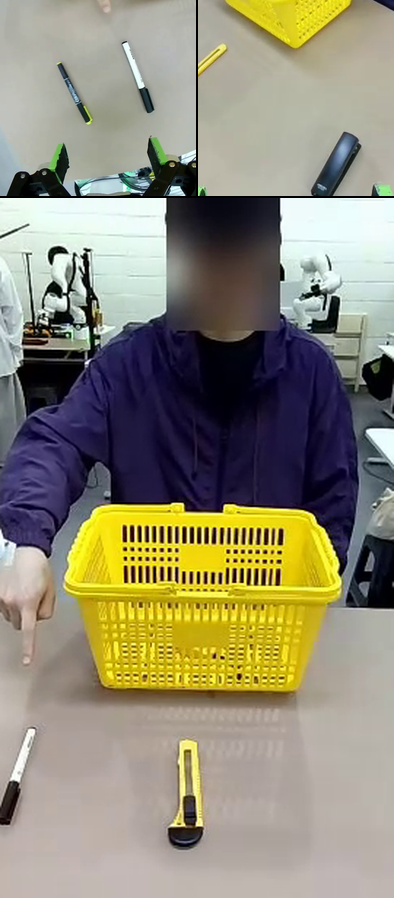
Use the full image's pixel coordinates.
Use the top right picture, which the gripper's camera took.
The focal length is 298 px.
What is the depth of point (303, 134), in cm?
54.9
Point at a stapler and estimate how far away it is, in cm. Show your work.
Pixel: (336, 166)
Endpoints: (326, 161), (346, 173)
Apparent size = √((346 - 326)² + (173 - 161)²) = 23 px
Physical size ≈ 3.7 cm
Depth = focal length · physical size / apparent size = 298 · 3.7 / 23 = 47.9 cm
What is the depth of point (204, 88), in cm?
65.2
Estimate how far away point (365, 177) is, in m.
0.484
